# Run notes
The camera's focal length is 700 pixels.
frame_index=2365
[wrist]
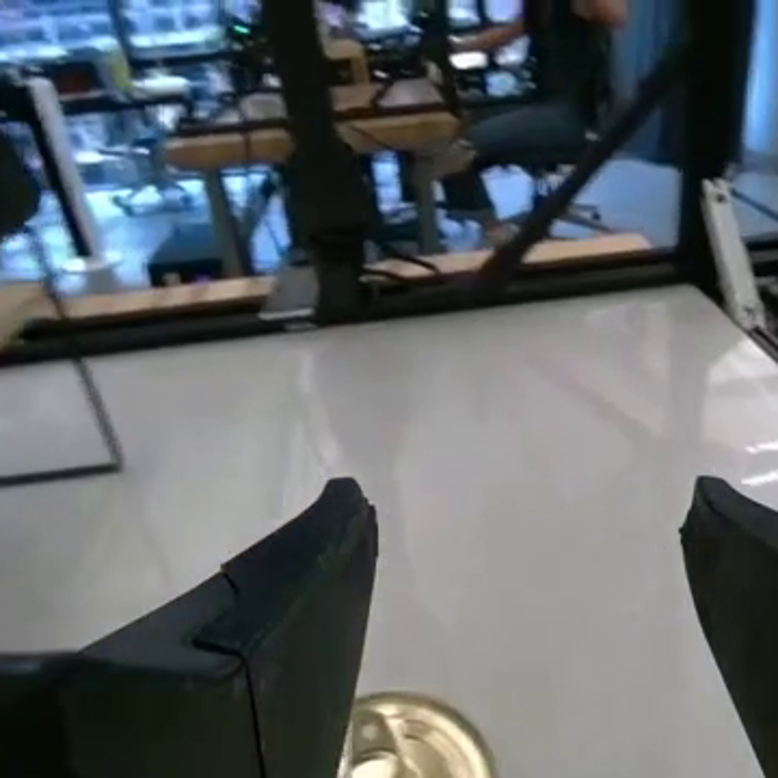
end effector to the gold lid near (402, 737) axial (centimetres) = 11
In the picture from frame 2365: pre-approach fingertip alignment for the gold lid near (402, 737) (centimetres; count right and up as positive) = (-3, -15)
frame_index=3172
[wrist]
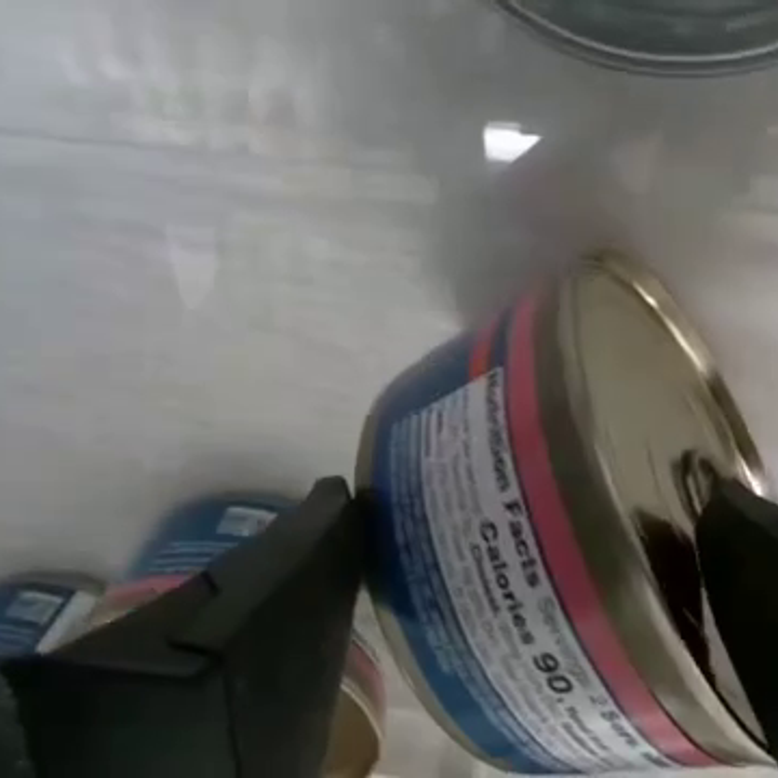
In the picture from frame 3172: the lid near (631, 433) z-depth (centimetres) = 10
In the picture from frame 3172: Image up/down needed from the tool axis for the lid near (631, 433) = up
